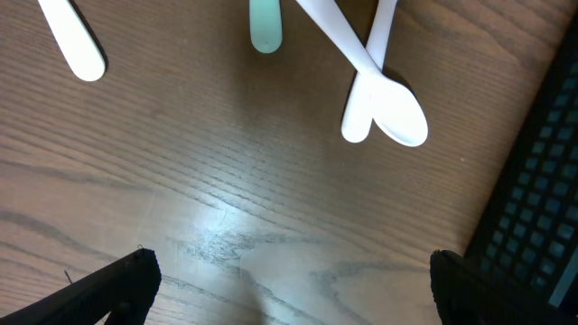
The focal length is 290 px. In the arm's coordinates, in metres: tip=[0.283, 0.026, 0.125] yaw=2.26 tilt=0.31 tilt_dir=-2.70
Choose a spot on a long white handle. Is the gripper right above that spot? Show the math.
Long white handle: at (358, 116)
Where the gripper would land: (275, 178)
Gap right in the picture ≈ 0.062 m
Gap up in the picture ≈ 0.049 m
Picture right, in the arm's axes = (cos(yaw), sin(yaw)) = (cos(2.26), sin(2.26)) = (-0.636, 0.772)
Picture up, in the arm's axes = (-sin(yaw), cos(yaw)) = (-0.772, -0.636)
Move = gap right × picture right + gap up × picture up = 0.062 × (-0.636, 0.772) + 0.049 × (-0.772, -0.636) = (-0.077, 0.017) m
Target = tip + move = (0.283, 0.026) + (-0.077, 0.017) = (0.206, 0.043) m
Distance to move = √((-0.077)² + 0.017²) = 0.079 m
Lined up (within 0.02 m)? 0.079 ≥ 0.02, so no
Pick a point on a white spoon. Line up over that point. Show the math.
White spoon: at (398, 116)
Where the gripper would land: (275, 178)
Gap right in the picture ≈ 0.091 m
Gap up in the picture ≈ 0.049 m
Picture right, in the arm's axes = (cos(yaw), sin(yaw)) = (cos(2.26), sin(2.26)) = (-0.636, 0.772)
Picture up, in the arm's axes = (-sin(yaw), cos(yaw)) = (-0.772, -0.636)
Move = gap right × picture right + gap up × picture up = 0.091 × (-0.636, 0.772) + 0.049 × (-0.772, -0.636) = (-0.096, 0.039) m
Target = tip + move = (0.283, 0.026) + (-0.096, 0.039) = (0.187, 0.065) m
Distance to move = √((-0.096)² + 0.039²) = 0.104 m
Lined up already (within 0.02 m)? 0.104 ≥ 0.02, so no
